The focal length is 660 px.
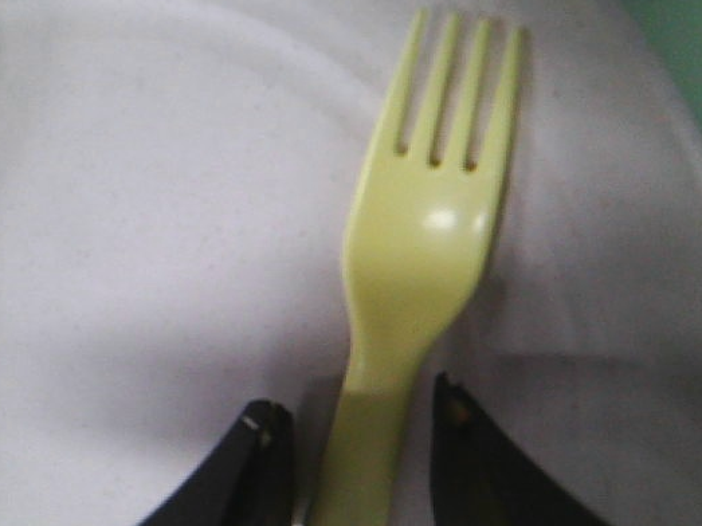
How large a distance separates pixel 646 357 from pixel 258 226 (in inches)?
2.74

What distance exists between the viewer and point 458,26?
0.108 m

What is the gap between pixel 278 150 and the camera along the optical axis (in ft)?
0.397

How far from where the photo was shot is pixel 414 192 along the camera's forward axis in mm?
108

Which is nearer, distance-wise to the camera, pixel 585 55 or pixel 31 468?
pixel 585 55

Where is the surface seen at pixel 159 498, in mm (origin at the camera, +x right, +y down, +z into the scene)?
(-38, 47, 133)

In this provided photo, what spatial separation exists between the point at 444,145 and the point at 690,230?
40 millimetres

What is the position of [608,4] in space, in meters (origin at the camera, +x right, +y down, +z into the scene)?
(0.042, -0.042, 0.110)

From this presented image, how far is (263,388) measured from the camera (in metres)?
0.128

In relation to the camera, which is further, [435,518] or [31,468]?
[31,468]

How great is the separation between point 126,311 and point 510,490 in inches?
3.19

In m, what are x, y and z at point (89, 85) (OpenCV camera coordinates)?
(-0.048, -0.033, 0.122)

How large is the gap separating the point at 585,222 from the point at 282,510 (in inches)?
2.60

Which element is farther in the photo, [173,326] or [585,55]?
[173,326]

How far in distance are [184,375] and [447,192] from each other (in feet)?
0.206

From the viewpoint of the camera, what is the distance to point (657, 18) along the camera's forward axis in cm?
11.1

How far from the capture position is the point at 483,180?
10.6 cm

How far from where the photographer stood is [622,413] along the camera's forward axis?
107 mm

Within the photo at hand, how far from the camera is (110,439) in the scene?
0.436 ft

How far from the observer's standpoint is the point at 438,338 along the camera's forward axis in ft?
0.381

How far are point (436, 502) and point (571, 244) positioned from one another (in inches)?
1.89
